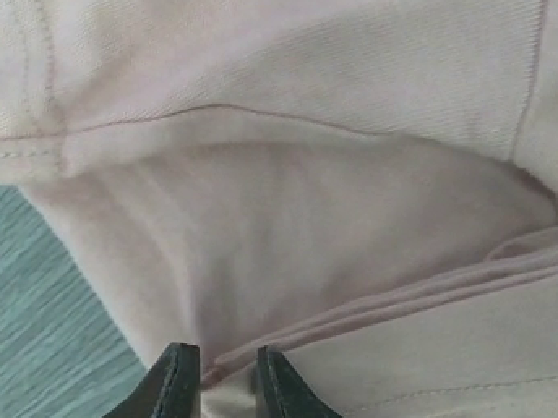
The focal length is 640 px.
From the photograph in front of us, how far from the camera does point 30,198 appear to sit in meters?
0.153

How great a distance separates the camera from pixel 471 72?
4.64 inches

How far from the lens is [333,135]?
0.129 meters

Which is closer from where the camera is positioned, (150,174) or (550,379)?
(550,379)

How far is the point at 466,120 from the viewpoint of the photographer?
121mm

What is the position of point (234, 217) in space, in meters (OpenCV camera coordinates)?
(-0.010, 0.002, 0.146)

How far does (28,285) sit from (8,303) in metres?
0.010

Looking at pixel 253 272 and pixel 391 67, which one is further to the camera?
pixel 253 272

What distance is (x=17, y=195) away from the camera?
0.555 feet

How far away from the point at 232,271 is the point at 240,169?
2.4 cm

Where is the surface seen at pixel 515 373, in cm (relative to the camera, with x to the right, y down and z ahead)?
(4.8, 3.4, 12.9)

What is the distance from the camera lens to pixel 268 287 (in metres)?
0.147

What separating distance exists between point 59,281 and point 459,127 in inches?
4.39

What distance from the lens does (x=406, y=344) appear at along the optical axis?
13.4 centimetres

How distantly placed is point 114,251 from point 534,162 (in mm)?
95

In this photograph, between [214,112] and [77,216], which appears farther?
[77,216]

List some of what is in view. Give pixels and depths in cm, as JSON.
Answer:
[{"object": "pink t-shirt", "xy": [367, 104], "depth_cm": 12.5}]

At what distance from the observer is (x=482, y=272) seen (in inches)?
5.09
